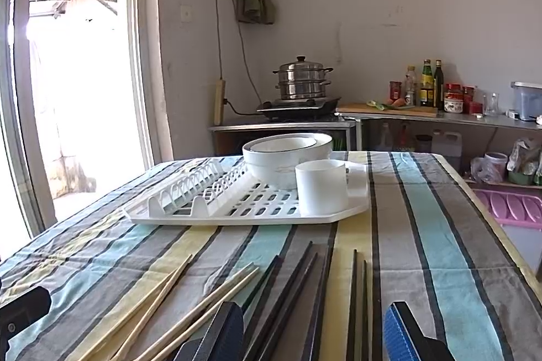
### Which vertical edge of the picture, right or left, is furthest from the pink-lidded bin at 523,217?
left

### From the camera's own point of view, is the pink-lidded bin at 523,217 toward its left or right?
right

